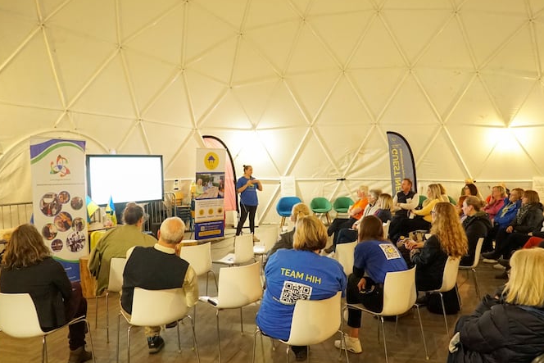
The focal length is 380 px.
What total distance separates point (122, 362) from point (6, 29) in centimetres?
650

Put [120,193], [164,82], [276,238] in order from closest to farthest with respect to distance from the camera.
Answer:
[276,238] → [120,193] → [164,82]

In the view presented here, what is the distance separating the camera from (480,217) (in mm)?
5221

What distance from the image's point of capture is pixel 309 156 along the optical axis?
12133 millimetres

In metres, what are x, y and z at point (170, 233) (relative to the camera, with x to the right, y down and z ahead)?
(-0.89, 0.46, 3.38)

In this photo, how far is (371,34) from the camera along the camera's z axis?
34.9 feet

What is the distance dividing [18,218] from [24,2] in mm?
3994

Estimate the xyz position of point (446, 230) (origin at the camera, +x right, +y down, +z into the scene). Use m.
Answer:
(1.94, 0.55, 4.10)

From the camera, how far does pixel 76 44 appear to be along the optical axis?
27.3 ft

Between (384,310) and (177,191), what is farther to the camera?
(177,191)

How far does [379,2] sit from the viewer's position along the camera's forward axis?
1015 centimetres

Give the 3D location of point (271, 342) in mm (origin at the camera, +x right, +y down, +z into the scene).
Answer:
(-3, 1739, 4056)

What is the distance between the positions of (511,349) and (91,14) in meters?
9.28

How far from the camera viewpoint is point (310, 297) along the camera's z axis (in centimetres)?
300

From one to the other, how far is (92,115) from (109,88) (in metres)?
0.75

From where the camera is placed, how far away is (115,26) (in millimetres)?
8996

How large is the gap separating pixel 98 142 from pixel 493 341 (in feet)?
29.6

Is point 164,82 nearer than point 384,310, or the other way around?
point 384,310

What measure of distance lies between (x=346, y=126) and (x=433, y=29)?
11.5ft

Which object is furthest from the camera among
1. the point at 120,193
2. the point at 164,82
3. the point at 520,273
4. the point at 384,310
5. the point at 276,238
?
the point at 164,82

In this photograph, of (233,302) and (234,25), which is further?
(234,25)

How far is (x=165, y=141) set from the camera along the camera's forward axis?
35.8 ft

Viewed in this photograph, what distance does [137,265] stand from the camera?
3.35m
